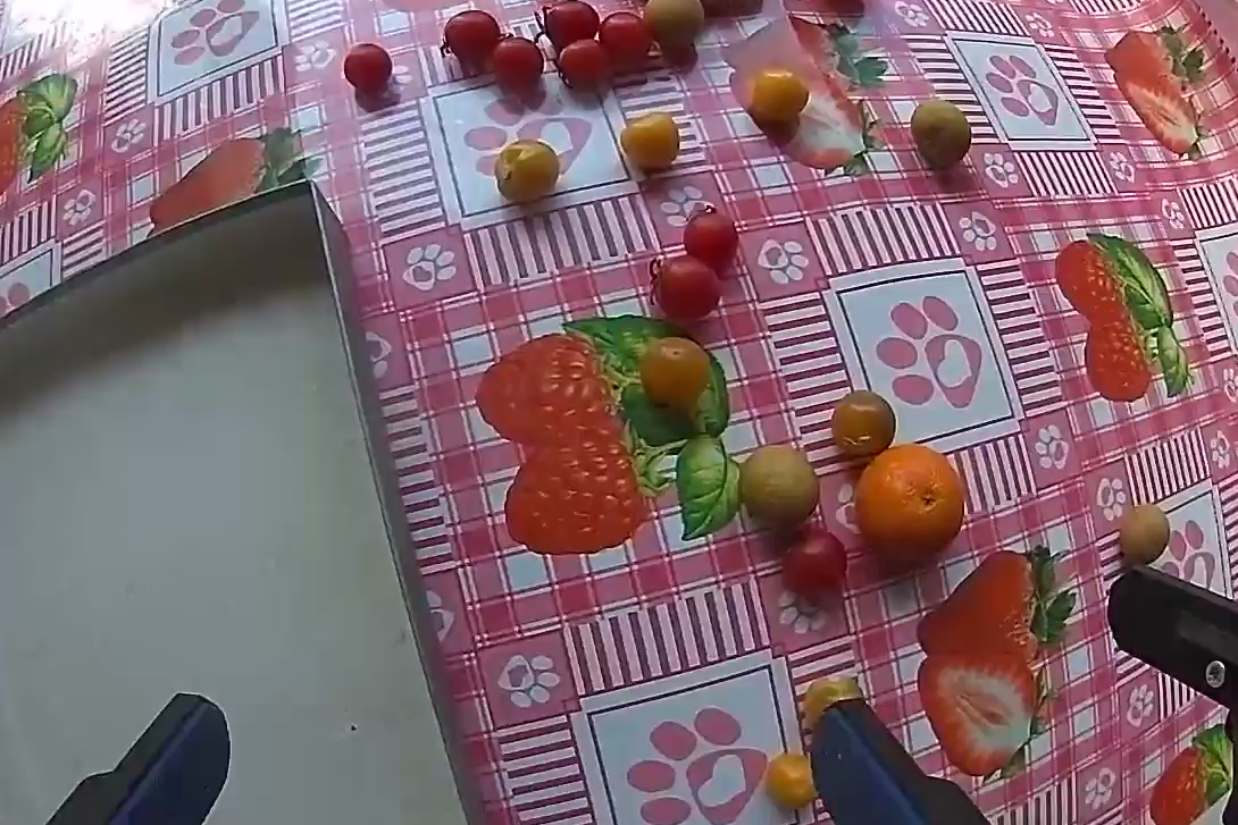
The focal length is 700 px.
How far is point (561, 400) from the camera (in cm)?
23.8
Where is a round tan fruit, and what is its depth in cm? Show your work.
Position in the image: (777, 485)
Endpoints: (778, 445), (778, 529)
Apparent size = 529 - 445 = 84 px
True size ≈ 2.7 cm
Depth = focal length × true size / apparent size = 700 × 2.7 / 84 = 22.5 cm
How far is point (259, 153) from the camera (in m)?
0.257
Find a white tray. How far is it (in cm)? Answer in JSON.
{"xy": [158, 510], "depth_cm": 24.3}
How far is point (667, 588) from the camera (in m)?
0.230
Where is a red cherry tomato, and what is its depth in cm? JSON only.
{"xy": [688, 289], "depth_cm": 22.1}
